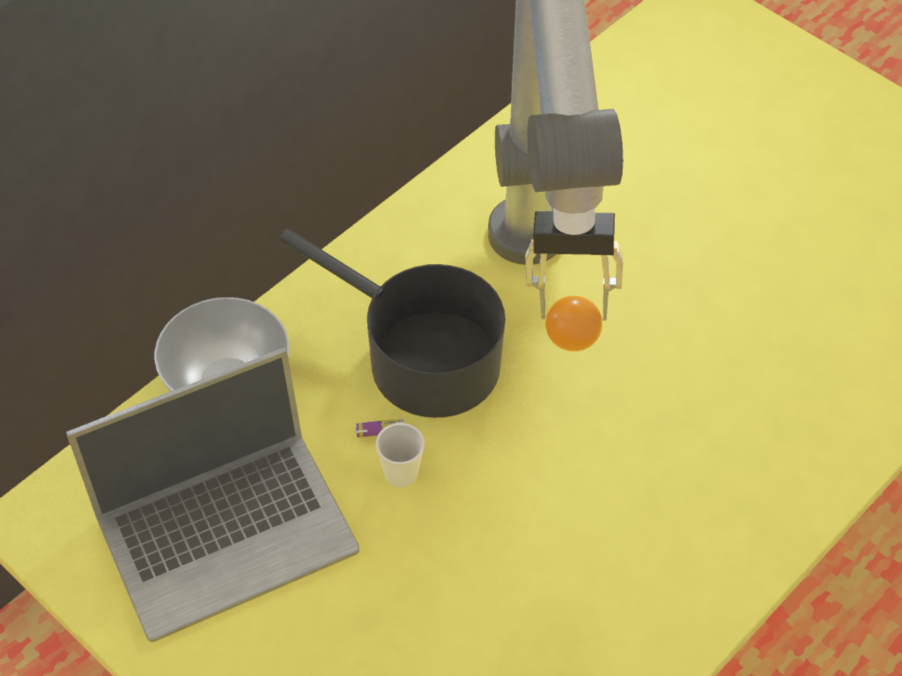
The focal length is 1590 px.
Q: Pick the farther one: pixel (x=383, y=128) or the laptop at (x=210, y=495).
A: pixel (x=383, y=128)
Q: Please tell me the depth of pixel (x=898, y=364) as seen from the camera. I need it in m.
A: 2.40 m
Q: How far from the camera would you say the battery at (x=374, y=427) is? I need it in m.
A: 2.30 m
Q: Looking at this photo, what's the depth of pixel (x=779, y=260)? I need it in m.
A: 2.51 m
Q: Estimate the camera's range to the pot at (x=426, y=333). I need it in m.
A: 2.42 m
